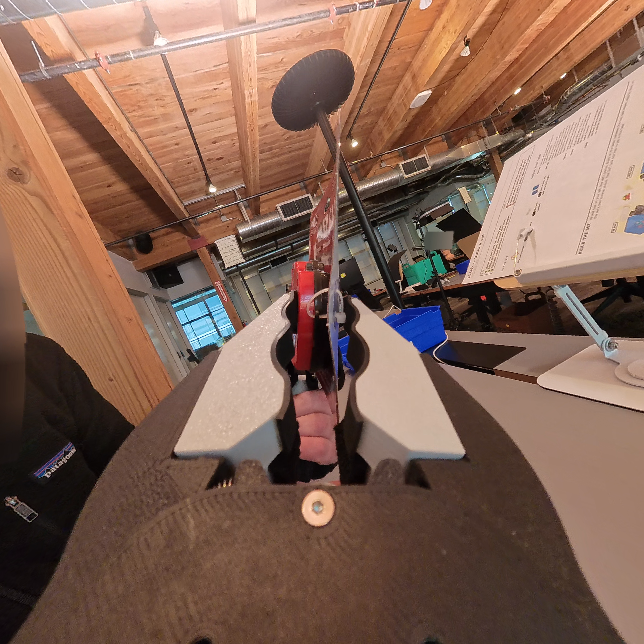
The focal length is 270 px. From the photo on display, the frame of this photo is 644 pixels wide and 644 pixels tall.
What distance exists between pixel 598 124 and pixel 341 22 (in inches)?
136.37

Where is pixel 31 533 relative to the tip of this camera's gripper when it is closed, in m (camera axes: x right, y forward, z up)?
(-0.261, 0.090, -0.204)

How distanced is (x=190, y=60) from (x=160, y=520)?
353.0 centimetres

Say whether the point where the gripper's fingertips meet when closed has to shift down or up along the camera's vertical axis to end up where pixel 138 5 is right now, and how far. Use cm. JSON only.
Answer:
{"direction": "up", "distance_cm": 221.1}

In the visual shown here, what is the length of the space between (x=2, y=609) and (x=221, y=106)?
3.92m

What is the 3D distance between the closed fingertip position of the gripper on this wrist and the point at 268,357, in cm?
7.0

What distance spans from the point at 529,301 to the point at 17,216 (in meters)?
3.11

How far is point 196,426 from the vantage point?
0.222 feet

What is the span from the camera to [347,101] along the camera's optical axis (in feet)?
10.54

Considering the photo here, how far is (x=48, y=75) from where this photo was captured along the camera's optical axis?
5.255ft

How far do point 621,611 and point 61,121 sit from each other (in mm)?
3936

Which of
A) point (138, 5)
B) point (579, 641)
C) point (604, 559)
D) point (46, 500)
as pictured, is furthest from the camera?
point (138, 5)

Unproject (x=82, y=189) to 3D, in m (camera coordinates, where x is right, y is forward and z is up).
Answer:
(-2.901, 3.275, 1.604)

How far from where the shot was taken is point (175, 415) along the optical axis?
7.0 cm

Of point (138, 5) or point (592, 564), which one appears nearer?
point (592, 564)

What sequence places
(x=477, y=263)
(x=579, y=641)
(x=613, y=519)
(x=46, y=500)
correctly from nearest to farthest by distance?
(x=579, y=641) → (x=613, y=519) → (x=46, y=500) → (x=477, y=263)

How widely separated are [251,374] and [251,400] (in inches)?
0.42

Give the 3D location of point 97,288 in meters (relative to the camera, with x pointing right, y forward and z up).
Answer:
(-0.628, 0.756, 0.092)

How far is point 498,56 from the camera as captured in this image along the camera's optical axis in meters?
3.67

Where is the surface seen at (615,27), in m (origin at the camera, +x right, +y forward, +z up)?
(4.091, 3.768, 4.105)

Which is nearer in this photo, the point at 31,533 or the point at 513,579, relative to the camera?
the point at 513,579

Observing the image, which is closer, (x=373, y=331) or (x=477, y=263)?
(x=373, y=331)

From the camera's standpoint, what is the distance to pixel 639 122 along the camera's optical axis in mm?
338

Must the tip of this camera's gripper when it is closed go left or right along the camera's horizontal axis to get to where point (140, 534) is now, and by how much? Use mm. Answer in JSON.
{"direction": "left", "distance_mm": 32}

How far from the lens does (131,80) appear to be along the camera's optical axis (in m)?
2.36

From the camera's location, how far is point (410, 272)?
11.253ft

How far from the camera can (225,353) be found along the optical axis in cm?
9.1
